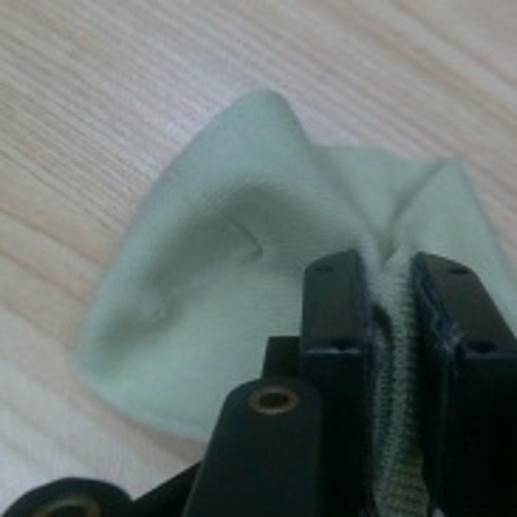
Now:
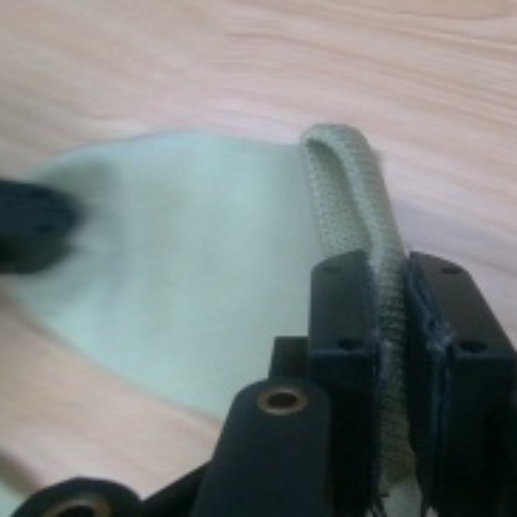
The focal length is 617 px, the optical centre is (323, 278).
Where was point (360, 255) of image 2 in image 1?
moved
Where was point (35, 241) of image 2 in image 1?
moved
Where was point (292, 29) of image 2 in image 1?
out of view
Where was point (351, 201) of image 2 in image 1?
moved
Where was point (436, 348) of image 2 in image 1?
on the gripper
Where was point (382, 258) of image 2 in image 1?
moved
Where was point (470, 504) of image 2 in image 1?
on the gripper
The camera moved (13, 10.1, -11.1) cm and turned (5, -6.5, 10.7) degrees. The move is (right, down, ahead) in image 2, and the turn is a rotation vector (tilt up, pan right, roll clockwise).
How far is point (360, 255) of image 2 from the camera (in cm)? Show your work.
In image 1: it moved, so can't triangulate
Depth by eye ≈ 11.5 cm
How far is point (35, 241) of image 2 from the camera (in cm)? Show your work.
In image 1: it moved, so can't triangulate
Depth by eye ≈ 17.3 cm
